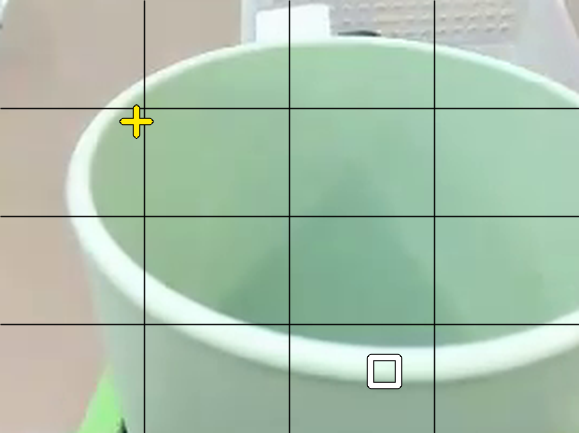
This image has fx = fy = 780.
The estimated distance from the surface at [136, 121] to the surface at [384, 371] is 5.5 centimeters.
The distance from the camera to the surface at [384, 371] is 6.6 centimeters.
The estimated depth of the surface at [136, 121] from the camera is 10.5 centimeters.
